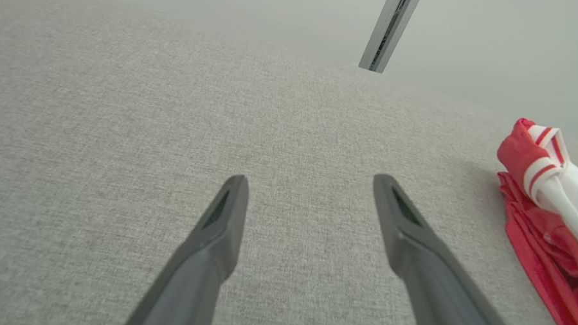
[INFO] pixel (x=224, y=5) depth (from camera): 27.8 inches.
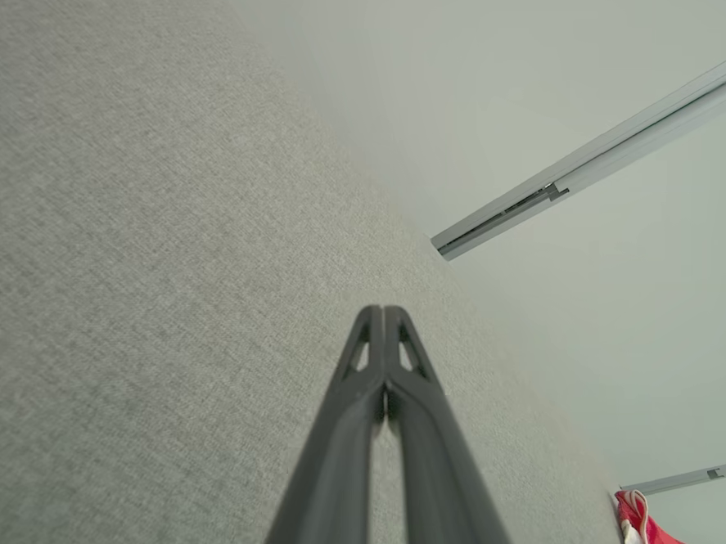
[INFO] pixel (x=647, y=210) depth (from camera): 27.4 inches.
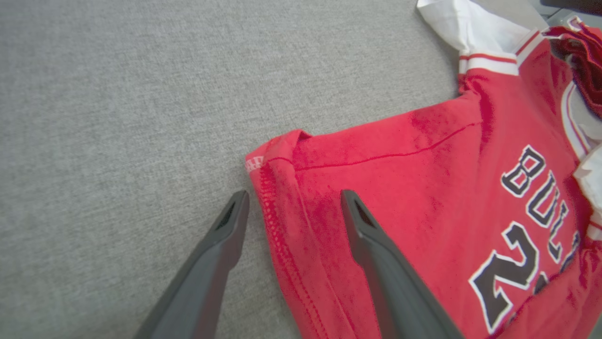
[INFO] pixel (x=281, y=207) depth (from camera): 4.2 inches.
